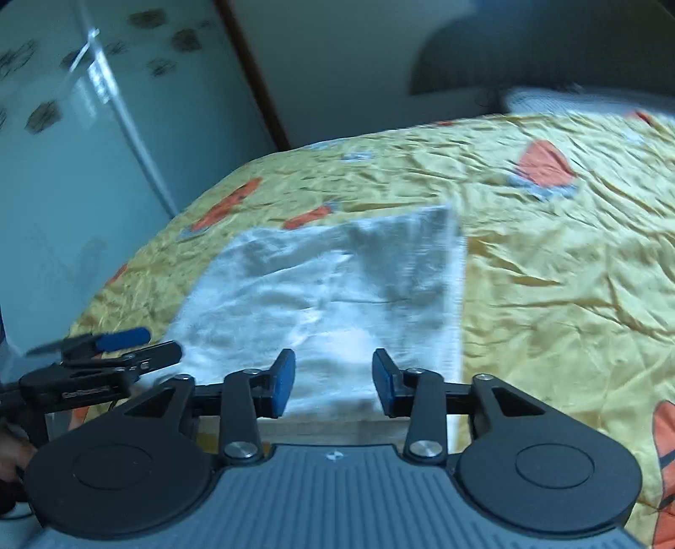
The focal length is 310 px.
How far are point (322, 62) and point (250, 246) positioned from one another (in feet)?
4.552

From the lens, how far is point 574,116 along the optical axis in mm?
461

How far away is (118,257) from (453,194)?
992mm

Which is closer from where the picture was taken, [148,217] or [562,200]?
[562,200]

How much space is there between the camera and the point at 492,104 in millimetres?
1060

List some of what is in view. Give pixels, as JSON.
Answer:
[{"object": "glass wardrobe door", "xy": [85, 169]}]

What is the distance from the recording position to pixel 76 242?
2.314ft

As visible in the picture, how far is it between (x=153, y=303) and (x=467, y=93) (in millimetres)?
1394

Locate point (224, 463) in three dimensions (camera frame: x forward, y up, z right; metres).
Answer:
(0.054, -0.037, -0.023)

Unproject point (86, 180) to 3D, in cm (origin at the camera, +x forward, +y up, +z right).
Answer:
(71.2, 33.3, -79.8)

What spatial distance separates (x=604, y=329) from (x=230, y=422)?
0.232 m

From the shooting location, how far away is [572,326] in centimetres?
17.4

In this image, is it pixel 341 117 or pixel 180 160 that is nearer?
pixel 180 160

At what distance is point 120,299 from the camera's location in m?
0.459

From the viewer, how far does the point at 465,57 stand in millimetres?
995

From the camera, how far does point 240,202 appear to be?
23.52 inches

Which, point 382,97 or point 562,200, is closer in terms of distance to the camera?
point 562,200

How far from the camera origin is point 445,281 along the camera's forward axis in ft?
0.658
